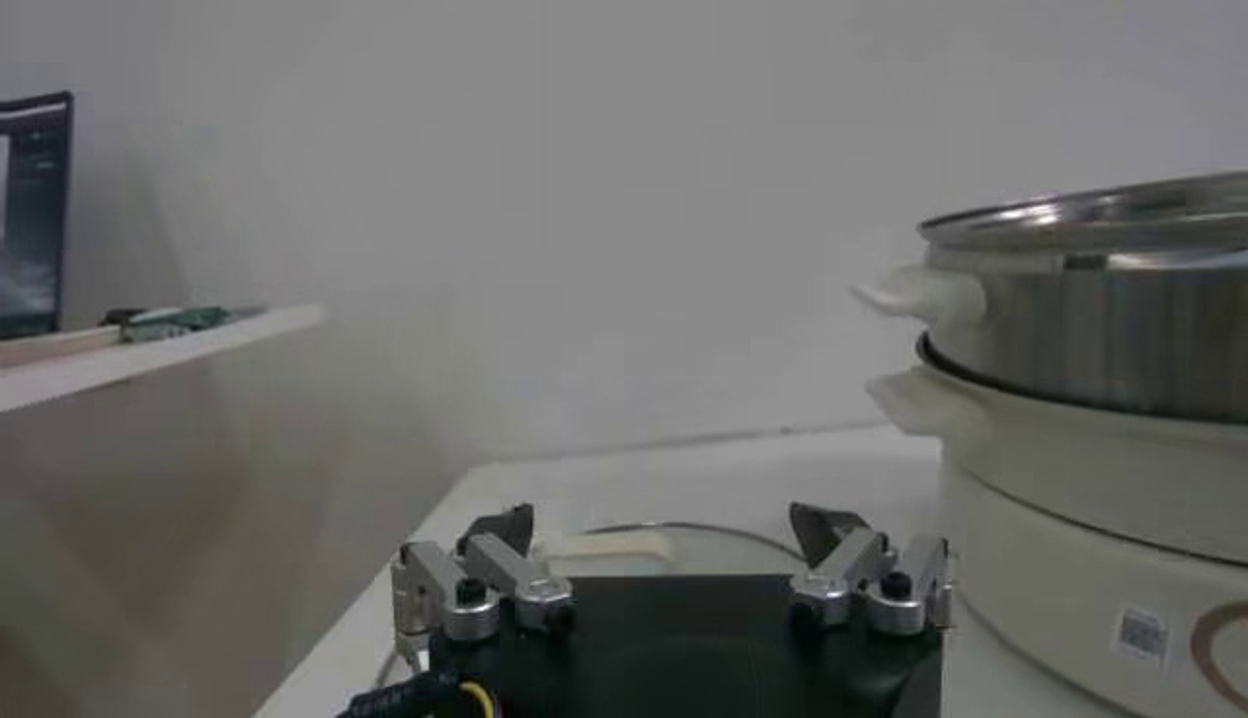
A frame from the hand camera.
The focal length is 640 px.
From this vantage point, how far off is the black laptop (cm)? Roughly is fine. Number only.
63
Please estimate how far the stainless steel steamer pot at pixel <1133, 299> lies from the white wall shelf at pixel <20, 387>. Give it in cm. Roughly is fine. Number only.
53
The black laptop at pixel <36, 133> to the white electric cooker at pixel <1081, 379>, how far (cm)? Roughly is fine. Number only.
89
